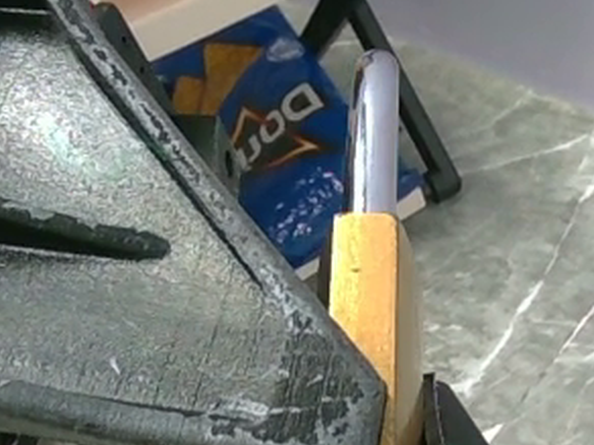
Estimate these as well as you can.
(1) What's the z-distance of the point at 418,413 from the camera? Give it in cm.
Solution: 11.1 centimetres.
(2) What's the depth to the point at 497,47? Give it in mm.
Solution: 685 millimetres.
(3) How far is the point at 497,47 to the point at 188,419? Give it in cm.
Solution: 64.5 centimetres.
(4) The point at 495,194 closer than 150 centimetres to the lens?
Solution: Yep.
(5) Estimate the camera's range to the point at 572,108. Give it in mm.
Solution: 640 millimetres.
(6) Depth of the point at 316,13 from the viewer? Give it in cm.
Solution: 64.3 centimetres.
